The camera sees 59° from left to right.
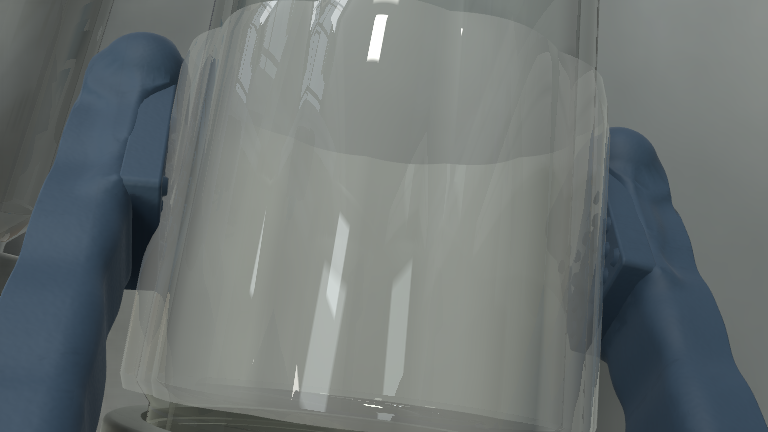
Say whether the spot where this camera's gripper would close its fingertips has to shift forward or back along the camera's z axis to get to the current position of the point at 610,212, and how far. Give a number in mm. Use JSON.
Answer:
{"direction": "back", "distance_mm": 20}

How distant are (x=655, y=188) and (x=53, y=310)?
3.96 inches

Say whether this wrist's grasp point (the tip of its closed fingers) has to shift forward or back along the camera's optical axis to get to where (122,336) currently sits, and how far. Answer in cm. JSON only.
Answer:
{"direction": "forward", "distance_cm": 2.0}

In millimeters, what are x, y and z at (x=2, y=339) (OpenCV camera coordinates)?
(-39, 13, 70)

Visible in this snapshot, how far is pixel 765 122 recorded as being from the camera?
0.194 metres

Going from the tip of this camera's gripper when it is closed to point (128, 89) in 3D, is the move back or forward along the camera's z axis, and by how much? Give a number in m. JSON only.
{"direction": "back", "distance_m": 0.025}

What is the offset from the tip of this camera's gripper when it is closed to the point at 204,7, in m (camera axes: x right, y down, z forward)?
(-0.044, -0.039, 0.035)

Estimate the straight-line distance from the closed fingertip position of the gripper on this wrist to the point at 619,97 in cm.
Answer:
8.5

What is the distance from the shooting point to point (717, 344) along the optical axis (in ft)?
0.319

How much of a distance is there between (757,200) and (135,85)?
16.5 centimetres

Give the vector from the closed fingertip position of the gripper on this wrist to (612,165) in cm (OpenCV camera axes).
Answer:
(4.2, 0.4, -0.9)

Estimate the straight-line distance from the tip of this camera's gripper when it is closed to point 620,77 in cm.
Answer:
8.7

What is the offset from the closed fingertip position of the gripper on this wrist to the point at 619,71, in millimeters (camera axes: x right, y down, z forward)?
(65, -27, 53)

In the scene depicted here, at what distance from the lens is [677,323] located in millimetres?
99

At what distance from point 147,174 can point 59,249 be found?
0.055ft

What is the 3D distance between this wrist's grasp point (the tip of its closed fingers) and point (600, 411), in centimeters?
9.1

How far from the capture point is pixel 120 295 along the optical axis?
0.096m

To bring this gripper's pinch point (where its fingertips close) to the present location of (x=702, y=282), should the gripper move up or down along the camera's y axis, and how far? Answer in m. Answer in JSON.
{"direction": "down", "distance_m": 0.023}

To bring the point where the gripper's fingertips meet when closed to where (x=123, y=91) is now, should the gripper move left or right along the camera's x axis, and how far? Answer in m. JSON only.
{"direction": "left", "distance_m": 0.042}

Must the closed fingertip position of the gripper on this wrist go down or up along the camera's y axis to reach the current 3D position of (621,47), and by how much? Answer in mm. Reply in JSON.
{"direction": "up", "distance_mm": 34}
